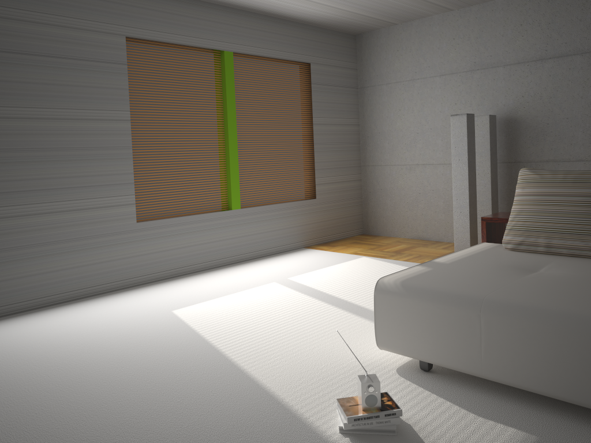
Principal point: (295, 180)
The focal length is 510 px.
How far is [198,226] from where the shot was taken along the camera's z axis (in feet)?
19.4

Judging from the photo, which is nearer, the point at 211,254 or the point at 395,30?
the point at 211,254

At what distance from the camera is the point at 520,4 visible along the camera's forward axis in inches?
245

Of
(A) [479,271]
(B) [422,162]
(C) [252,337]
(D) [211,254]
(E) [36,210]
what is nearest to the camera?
(A) [479,271]

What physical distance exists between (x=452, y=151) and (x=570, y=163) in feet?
4.52

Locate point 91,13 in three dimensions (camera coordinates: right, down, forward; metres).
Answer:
(-2.00, -1.64, 5.00)

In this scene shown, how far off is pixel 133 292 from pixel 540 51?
5360mm

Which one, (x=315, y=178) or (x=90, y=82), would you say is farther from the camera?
(x=315, y=178)

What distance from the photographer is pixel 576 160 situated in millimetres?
5893

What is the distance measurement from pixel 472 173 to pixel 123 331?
4.10 metres

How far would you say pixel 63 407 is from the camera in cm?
273

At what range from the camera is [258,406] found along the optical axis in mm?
2652

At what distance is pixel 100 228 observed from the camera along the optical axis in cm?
507

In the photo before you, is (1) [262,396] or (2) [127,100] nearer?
(1) [262,396]

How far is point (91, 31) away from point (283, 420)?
13.5 feet

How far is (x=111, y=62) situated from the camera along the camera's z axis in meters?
5.15

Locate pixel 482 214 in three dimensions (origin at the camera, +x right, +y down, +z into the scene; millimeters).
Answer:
(2329, 419, 6363)

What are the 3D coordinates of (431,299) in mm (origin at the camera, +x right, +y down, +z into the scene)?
(755, 659, 2823)

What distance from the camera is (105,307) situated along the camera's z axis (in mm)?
4600

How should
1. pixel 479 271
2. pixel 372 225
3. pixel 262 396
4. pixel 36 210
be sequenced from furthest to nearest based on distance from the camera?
1. pixel 372 225
2. pixel 36 210
3. pixel 479 271
4. pixel 262 396

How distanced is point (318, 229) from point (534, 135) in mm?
3092

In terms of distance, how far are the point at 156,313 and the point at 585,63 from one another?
17.4ft

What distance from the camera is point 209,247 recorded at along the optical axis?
19.7 ft
